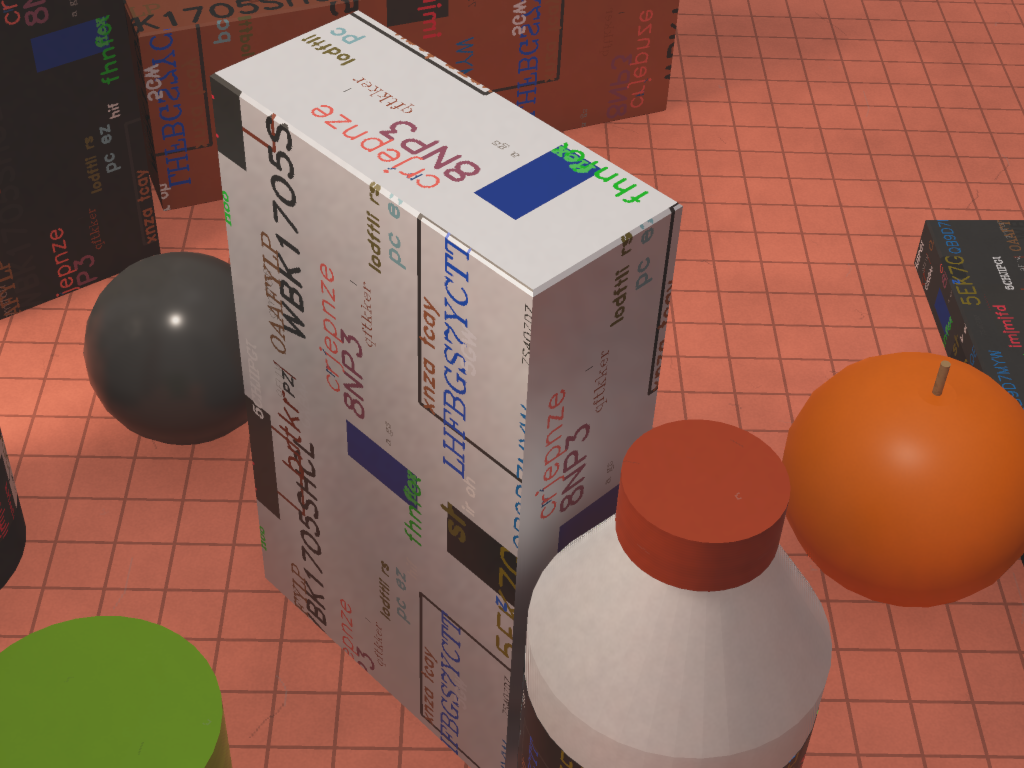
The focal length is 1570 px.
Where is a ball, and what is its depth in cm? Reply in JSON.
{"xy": [169, 349], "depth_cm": 43.4}
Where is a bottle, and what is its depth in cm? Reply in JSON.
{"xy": [678, 619], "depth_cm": 28.0}
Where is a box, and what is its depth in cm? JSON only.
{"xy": [431, 355], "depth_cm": 31.2}
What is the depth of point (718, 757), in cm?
28.6
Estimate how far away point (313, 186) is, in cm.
31.5
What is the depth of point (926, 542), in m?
0.397
